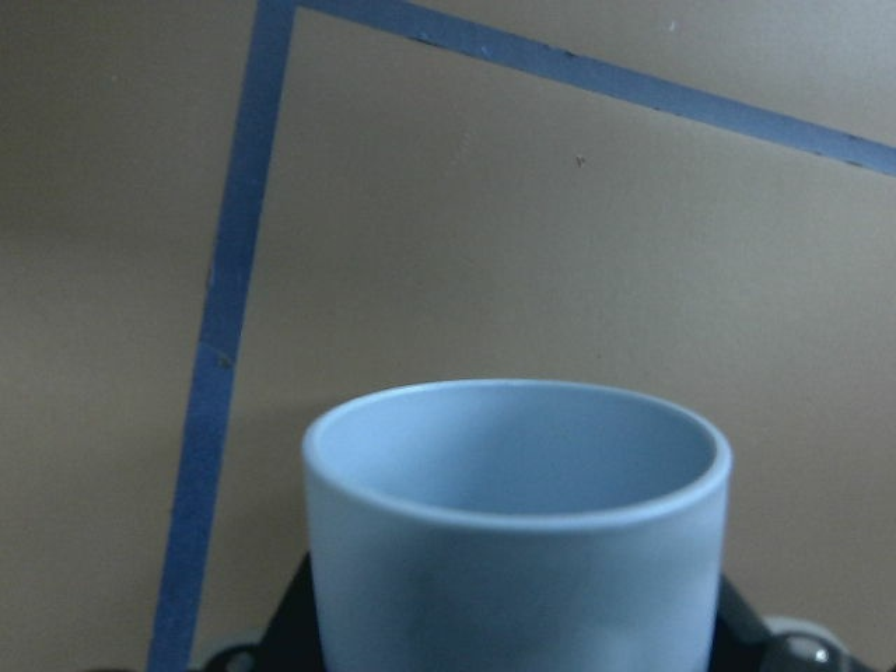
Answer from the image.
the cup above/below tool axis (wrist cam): 1.2in up
